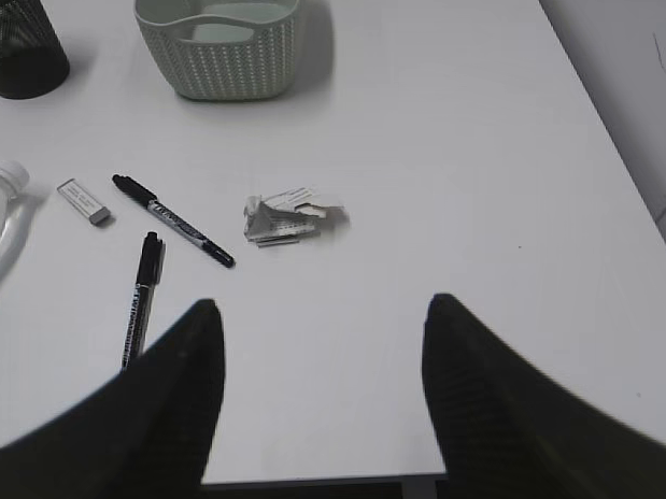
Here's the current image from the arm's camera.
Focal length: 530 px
### Who's closer to the camera, point 565,287 or point 519,89?
point 565,287

### Give the depth of the waste paper @ 289,217 relative to the camera.
0.413 m

### depth of point 187,382
0.093 m

### I want to know how far point 427,159 is from the camera.
0.458 m

### I'd like the distance from the camera to point 242,118.
0.491 m

### Can you tell how far point 80,246 is from the camera?
0.411 m

### Please report the distance between the lens and point 579,262.
0.396 m

### how far is it the waste paper @ 289,217 to point 80,246
0.163 m

